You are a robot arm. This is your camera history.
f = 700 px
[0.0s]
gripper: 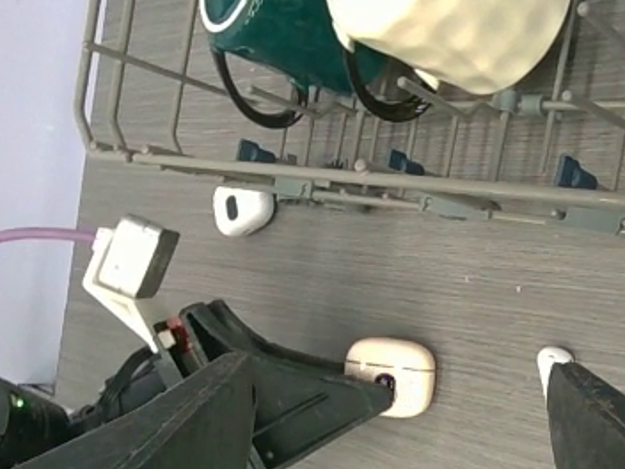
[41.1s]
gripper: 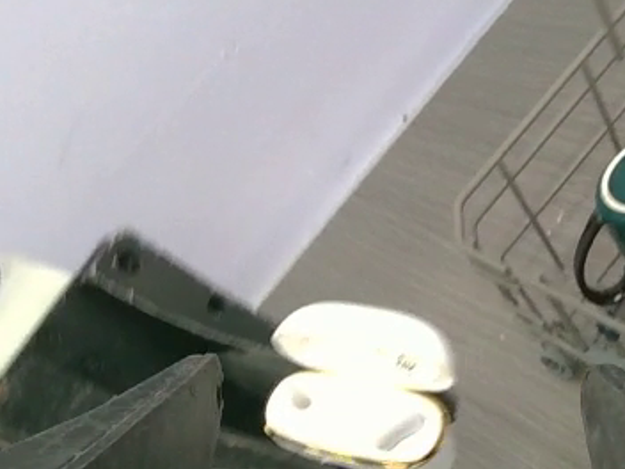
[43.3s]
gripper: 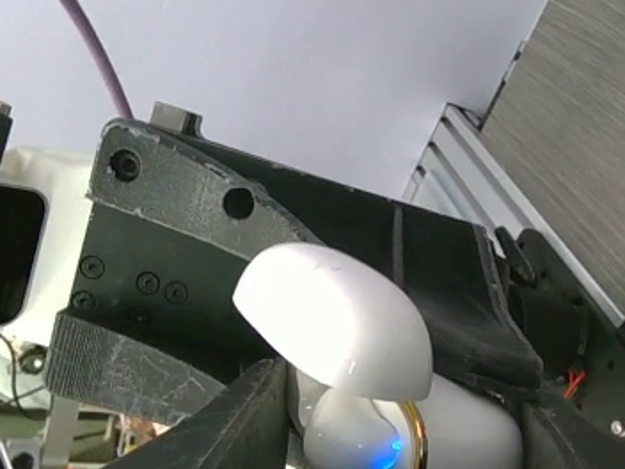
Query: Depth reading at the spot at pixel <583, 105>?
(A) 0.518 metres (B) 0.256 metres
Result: (A) 0.518 metres
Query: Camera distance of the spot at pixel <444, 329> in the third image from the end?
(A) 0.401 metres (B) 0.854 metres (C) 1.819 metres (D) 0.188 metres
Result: (A) 0.401 metres
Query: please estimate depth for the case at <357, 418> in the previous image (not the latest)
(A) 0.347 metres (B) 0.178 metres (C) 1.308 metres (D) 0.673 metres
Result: (B) 0.178 metres
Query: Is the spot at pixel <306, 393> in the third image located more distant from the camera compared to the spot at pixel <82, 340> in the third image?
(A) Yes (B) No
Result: (B) No
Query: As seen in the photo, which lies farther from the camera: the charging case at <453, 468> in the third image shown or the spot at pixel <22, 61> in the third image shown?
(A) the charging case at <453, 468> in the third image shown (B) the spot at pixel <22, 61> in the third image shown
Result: (B) the spot at pixel <22, 61> in the third image shown
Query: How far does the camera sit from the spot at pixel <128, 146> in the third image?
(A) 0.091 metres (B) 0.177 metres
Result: (B) 0.177 metres
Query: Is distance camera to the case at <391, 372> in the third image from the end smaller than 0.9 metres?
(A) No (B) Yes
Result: (B) Yes
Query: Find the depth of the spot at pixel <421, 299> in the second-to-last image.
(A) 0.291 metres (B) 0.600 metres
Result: (B) 0.600 metres
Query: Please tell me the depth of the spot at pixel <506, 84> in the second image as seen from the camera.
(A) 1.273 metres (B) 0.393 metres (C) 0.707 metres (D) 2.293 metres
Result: (C) 0.707 metres
